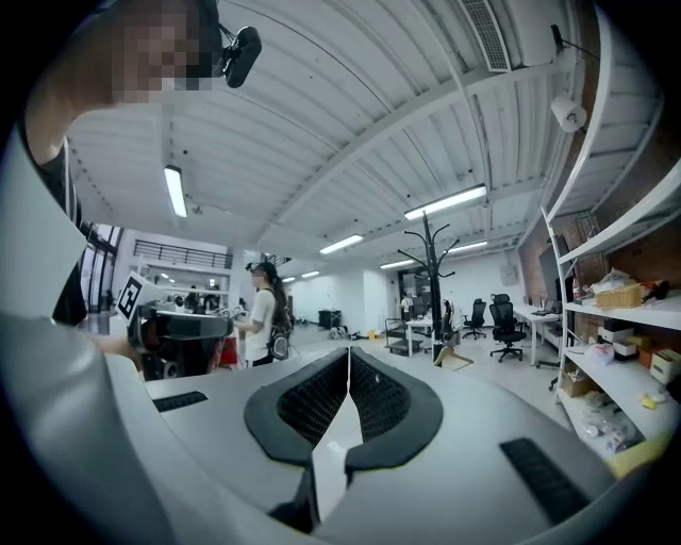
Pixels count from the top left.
What's the depth of the spot at x=346, y=217 in this frame? A rough figure will do. Answer: 310 centimetres
Not the pixel distance, the real one: how far is the spot at x=329, y=340 from the spot at x=346, y=217? A rough figure will do. Answer: 391 centimetres
What is the Euclidean distance between the spot at x=341, y=190 and the spot at x=372, y=261? A rough figure will do. Answer: 357 centimetres
I want to know how far the spot at x=364, y=198 is from the spot at x=302, y=246. A rough figure will do. Answer: 265 centimetres
Distance of the spot at x=372, y=261 from the lens? A rough figure will do. Answer: 559 centimetres
